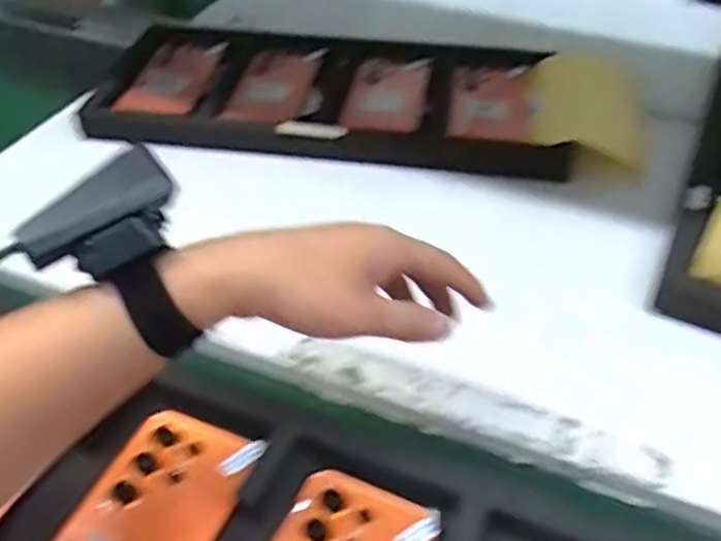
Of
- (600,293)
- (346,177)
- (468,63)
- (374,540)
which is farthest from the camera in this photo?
(468,63)

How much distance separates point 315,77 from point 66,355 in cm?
54.7

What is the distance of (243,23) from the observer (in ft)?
3.124

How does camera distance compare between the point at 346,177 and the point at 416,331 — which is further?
the point at 346,177

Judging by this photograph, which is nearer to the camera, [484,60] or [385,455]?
[385,455]

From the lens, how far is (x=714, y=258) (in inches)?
19.75

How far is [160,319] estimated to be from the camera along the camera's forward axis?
32.7 centimetres

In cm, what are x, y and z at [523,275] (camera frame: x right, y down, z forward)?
(13.2, 0.4, 58.6)

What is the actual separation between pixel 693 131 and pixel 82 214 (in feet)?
2.088

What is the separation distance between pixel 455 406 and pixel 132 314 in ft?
0.813

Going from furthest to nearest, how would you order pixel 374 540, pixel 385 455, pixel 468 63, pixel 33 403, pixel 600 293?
1. pixel 468 63
2. pixel 600 293
3. pixel 385 455
4. pixel 374 540
5. pixel 33 403

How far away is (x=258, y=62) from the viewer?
0.813 m

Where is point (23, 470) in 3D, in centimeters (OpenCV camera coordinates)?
(-15.0, 8.9, 32.2)

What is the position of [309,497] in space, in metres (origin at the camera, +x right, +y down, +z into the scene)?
(-0.029, 0.127, 0.405)

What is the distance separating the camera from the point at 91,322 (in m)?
0.309

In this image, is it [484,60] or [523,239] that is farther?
[484,60]

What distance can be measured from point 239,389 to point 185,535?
0.296 feet

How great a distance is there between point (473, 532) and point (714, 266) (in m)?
0.266

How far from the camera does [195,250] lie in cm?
32.9

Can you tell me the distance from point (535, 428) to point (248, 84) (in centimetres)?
48.8

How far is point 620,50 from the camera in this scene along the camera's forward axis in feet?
2.738

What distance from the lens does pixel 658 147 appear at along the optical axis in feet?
2.362

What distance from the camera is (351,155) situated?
0.694 metres
